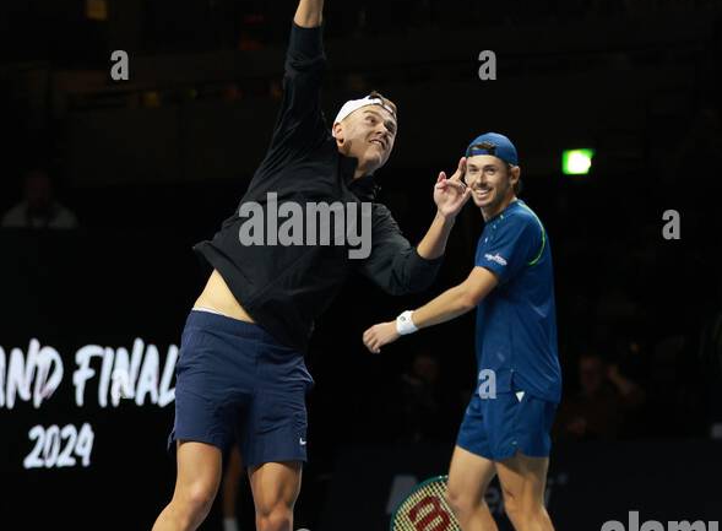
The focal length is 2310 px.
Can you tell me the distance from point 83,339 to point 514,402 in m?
7.07

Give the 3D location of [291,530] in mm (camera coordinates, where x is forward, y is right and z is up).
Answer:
(7483, -226, -858)

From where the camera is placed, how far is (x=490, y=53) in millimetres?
22726

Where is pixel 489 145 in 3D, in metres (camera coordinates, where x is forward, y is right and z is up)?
(9.51, 0.53, 0.49)

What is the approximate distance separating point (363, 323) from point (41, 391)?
3.50m

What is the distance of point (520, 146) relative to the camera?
22867 mm

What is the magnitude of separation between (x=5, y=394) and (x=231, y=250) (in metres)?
8.25

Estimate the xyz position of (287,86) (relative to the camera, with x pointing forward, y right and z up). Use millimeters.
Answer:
(7650, -243, 592)

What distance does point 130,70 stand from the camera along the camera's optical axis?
25.4 metres

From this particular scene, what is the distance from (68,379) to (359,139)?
8625mm

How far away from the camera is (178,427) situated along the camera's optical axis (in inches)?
299

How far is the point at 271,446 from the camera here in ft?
24.5

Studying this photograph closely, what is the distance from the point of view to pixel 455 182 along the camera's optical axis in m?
7.73

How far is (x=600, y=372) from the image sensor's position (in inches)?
695

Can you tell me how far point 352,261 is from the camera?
25.6 feet

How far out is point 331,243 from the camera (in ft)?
24.7
